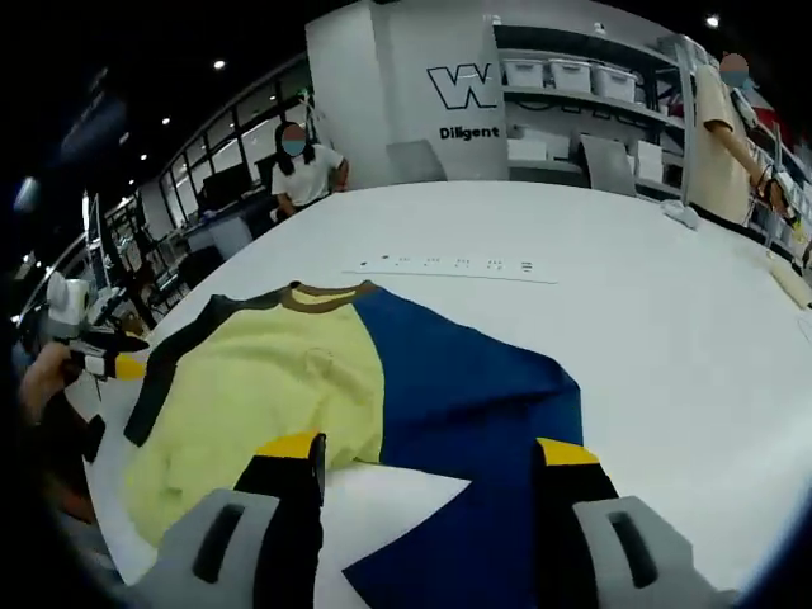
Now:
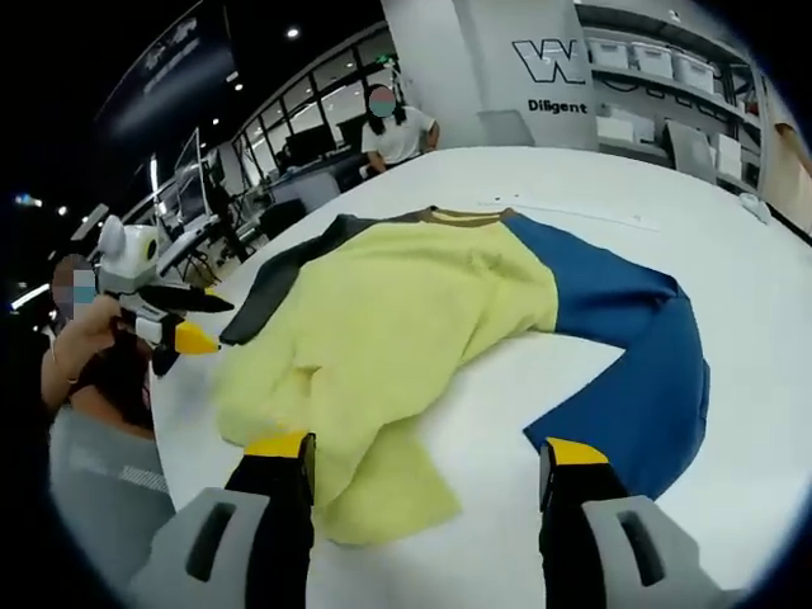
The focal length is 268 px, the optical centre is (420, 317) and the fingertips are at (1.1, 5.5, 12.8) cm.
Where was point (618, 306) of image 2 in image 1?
[467, 421]
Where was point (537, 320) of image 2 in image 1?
[358, 450]
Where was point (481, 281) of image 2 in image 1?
[313, 392]
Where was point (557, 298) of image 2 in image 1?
[382, 420]
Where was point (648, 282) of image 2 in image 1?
[518, 377]
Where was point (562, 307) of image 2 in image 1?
[389, 431]
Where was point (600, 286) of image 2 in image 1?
[447, 392]
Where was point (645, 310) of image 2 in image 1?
[507, 420]
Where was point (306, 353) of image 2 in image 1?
[177, 468]
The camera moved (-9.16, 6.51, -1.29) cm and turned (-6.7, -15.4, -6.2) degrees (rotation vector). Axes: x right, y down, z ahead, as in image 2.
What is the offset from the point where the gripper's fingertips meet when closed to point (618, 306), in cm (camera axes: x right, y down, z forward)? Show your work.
Same point in image 1: (467, 421)
Lens distortion: too large to triangulate
Depth ~ 17.5 cm
Right of the camera ~ 16.1 cm
Down from the camera ~ -0.9 cm
From the fingertips = (right, down, depth) - fingertips = (16.1, -0.9, 17.5) - (1.1, 5.5, 12.8) = (15.0, -6.4, 4.7) cm
Between the fingers? no
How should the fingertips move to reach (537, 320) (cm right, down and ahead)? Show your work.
Same point in image 1: (358, 450)
Lens distortion: too large to triangulate
Depth ~ 18.5 cm
Right of the camera ~ 8.6 cm
Down from the camera ~ 0.2 cm
From the fingertips = (right, down, depth) - fingertips = (8.6, 0.2, 18.5) - (1.1, 5.5, 12.8) = (7.5, -5.3, 5.7) cm
Between the fingers? no
